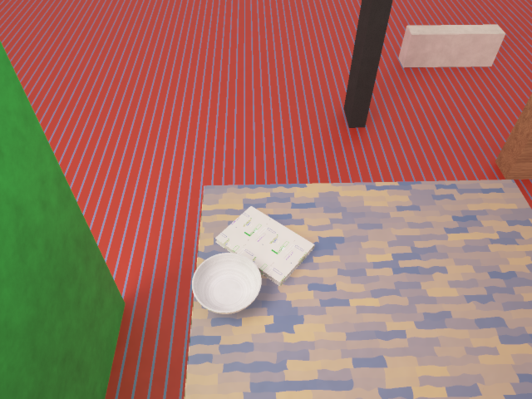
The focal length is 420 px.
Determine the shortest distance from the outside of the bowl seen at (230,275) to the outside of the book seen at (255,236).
Approximately 0.020 m.
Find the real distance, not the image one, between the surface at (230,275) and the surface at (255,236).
Approximately 0.114 m.
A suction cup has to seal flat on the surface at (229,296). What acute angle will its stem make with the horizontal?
Approximately 90°.
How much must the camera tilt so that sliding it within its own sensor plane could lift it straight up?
Approximately 47°.
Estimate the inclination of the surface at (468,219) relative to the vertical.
Approximately 90°.
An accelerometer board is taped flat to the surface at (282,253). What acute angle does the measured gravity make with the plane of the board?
Approximately 90°.
